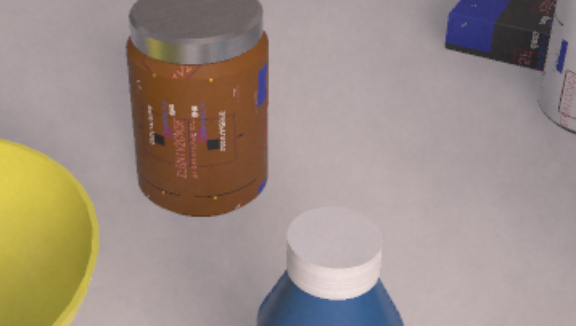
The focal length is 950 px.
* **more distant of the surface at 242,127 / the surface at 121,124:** the surface at 121,124
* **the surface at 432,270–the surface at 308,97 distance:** 16.8 centimeters
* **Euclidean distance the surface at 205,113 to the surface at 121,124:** 13.3 centimeters
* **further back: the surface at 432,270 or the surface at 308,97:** the surface at 308,97
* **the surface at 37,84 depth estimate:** 62.4 centimeters
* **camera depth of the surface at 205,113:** 47.0 centimeters
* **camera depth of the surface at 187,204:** 50.5 centimeters
